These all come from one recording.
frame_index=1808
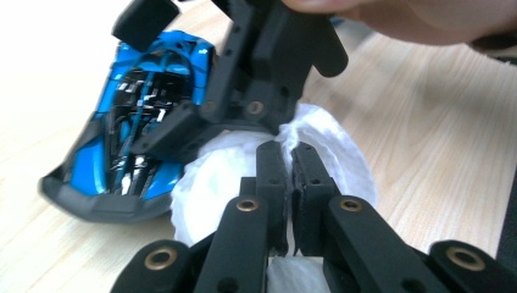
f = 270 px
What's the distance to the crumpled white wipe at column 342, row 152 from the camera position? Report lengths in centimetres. ~9.9cm.
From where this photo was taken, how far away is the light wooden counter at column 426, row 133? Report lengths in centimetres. ~20.2cm.
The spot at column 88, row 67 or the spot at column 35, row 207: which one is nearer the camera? The spot at column 35, row 207.
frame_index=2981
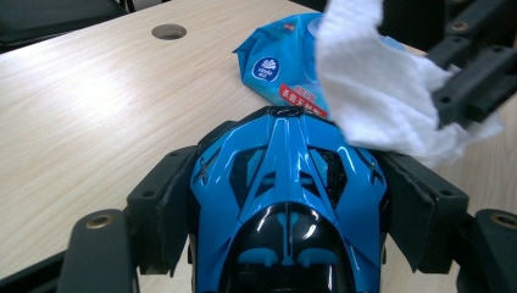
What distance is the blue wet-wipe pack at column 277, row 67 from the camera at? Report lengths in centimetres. ~28.3cm.
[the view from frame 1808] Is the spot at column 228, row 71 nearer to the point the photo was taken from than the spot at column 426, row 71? Yes.
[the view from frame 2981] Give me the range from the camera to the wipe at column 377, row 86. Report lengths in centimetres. ~7.9cm.
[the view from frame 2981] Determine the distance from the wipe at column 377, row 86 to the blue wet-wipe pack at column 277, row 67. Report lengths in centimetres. ~21.5cm.
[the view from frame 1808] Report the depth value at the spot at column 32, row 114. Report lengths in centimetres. ~17.5cm.
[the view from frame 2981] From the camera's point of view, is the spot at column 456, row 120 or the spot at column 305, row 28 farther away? The spot at column 305, row 28.
